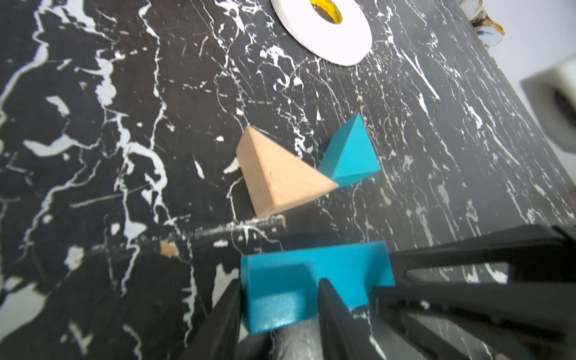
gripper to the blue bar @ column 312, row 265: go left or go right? right
